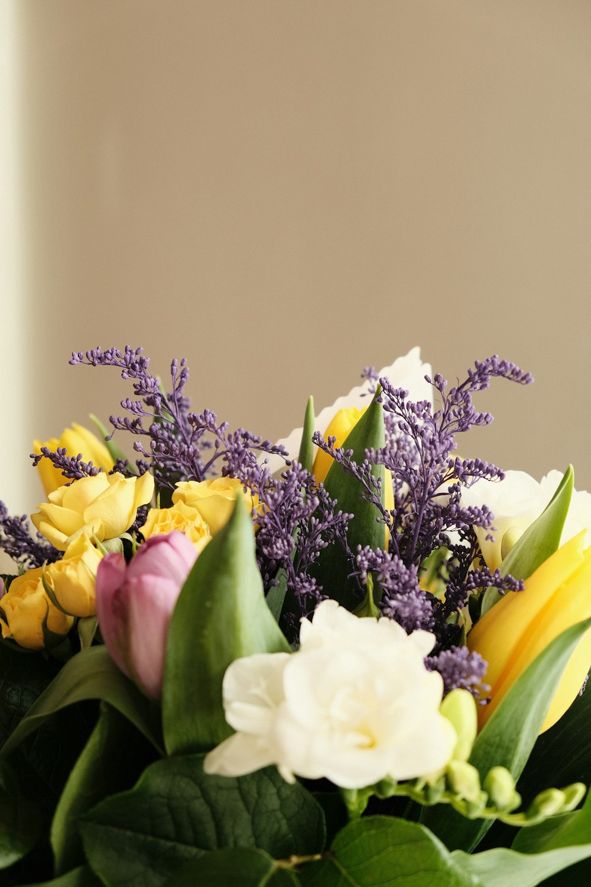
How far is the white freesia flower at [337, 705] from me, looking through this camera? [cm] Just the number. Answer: 34.6
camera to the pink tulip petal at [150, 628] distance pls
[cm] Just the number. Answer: 37.7
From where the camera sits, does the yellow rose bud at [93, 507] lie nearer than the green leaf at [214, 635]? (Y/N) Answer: N.
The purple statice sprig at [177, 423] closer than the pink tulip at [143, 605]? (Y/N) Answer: N.
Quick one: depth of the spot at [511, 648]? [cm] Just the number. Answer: 41.5
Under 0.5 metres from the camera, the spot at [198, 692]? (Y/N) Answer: Y.
